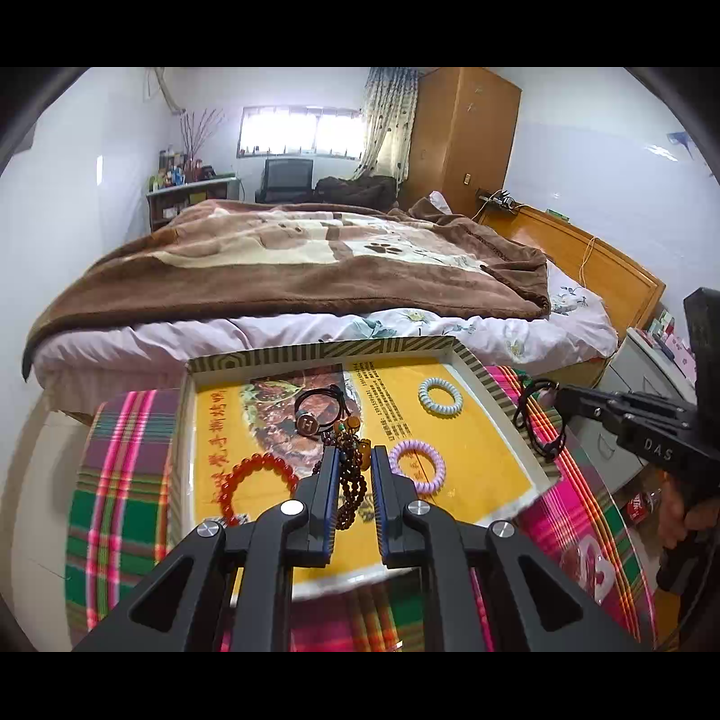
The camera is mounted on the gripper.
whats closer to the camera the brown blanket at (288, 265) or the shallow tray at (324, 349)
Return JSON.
{"result": "shallow tray"}
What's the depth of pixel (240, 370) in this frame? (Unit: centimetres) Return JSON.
{"result_cm": 27.7}
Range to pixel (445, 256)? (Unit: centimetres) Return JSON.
{"result_cm": 101.4}
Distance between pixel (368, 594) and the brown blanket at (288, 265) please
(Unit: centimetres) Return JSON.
{"result_cm": 69.5}
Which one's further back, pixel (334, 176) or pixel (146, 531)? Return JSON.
{"result": "pixel (334, 176)"}
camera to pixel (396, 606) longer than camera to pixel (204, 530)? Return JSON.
{"result": true}
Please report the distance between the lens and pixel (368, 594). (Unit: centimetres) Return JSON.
{"result_cm": 15.2}
